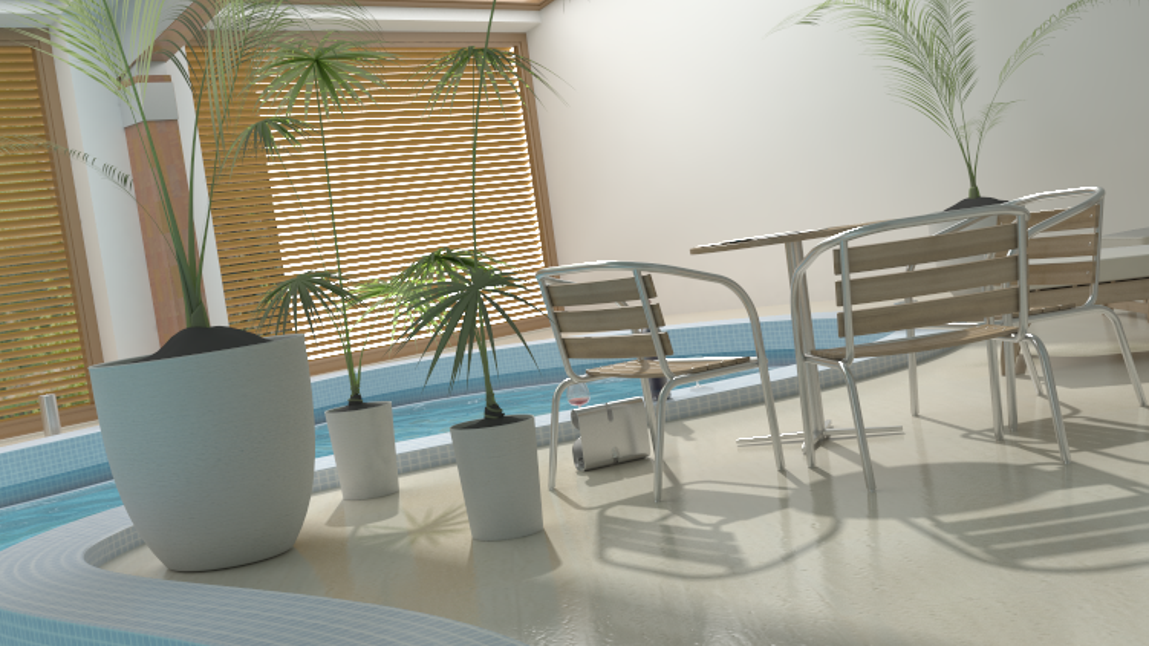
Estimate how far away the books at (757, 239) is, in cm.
468.5
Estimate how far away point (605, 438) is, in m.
4.808
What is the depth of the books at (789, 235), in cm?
460.6
